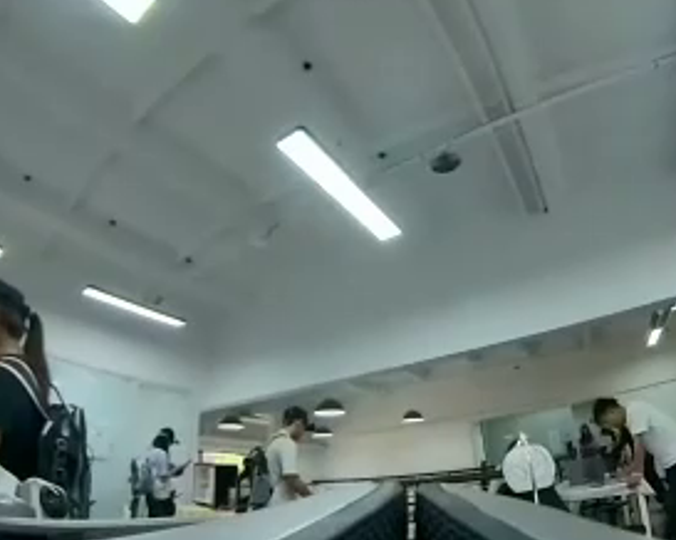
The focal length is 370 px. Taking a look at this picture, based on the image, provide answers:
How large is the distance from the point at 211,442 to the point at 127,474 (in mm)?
1746

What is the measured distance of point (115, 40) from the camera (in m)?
2.311

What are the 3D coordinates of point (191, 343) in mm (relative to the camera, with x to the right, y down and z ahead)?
(-2226, 1072, 5551)

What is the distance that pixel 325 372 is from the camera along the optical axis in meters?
4.220

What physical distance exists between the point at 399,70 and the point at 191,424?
5161mm

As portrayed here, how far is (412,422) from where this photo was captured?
515.4 cm

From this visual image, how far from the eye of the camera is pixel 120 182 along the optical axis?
357.3 centimetres

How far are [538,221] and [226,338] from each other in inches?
178.36

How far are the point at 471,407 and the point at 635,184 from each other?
11.558ft

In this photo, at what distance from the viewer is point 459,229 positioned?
12.611 feet

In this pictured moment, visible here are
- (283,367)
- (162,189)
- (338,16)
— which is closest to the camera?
(338,16)

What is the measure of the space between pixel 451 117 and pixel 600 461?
3224 millimetres

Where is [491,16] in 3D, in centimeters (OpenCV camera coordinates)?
(84.9, -154.8, 187.7)

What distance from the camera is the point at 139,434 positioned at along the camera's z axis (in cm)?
452.6

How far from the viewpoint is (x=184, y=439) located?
4.952 meters

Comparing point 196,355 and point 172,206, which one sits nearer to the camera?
point 172,206

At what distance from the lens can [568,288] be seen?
9.563 feet

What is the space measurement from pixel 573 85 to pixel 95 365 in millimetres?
5855

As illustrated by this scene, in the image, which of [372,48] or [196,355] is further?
[196,355]

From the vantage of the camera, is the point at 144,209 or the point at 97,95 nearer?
the point at 97,95

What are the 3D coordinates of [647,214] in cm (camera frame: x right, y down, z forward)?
(279.8, -56.7, 267.6)

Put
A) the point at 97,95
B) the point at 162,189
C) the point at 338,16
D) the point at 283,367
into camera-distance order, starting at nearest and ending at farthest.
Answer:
the point at 338,16
the point at 97,95
the point at 162,189
the point at 283,367

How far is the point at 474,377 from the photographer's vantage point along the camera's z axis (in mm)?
4945
